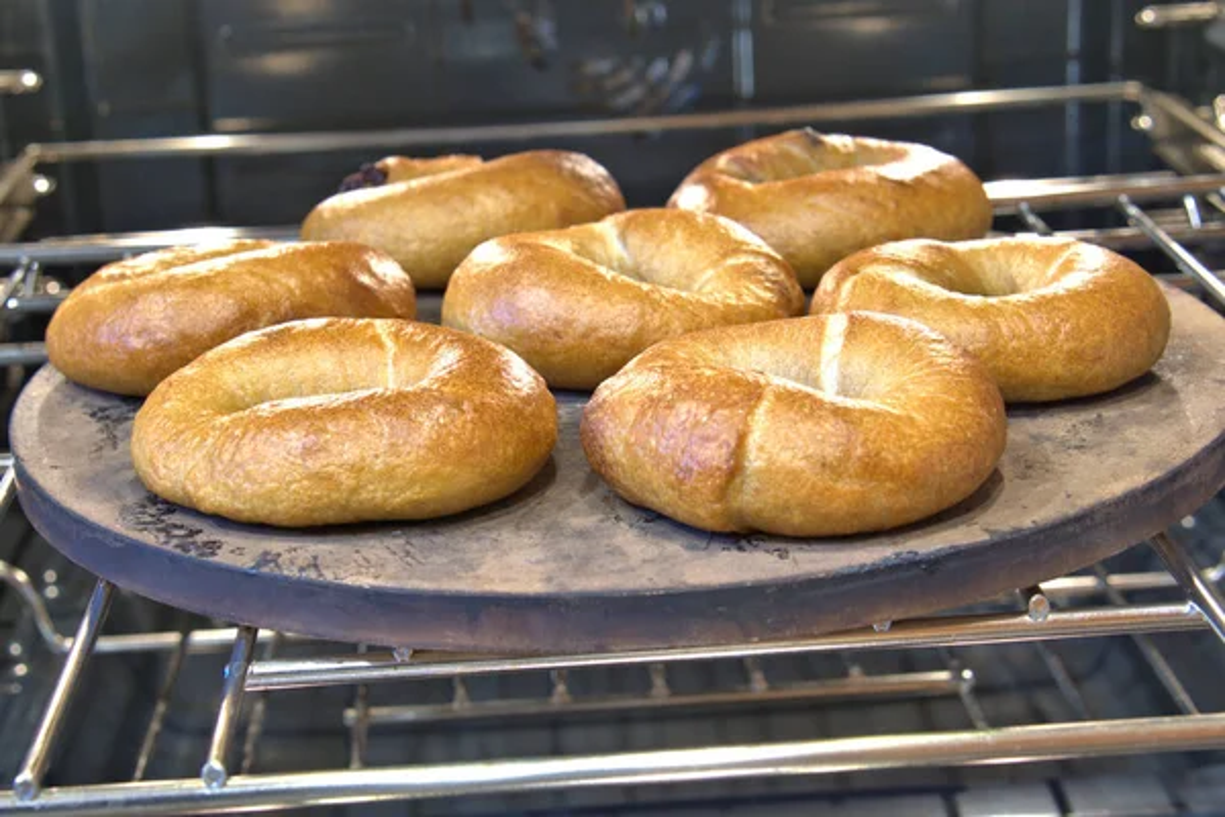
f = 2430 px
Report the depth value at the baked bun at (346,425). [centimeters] 62.3 centimeters, roughly.
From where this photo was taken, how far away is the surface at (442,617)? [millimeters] The surface at (442,617) sits about 586 millimeters away.
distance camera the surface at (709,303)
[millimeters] Roughly 703 millimeters.
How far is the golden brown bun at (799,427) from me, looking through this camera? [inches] I'd estimate 24.0 inches.
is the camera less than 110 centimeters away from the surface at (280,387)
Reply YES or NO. YES
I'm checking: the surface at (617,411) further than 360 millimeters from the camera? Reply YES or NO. YES
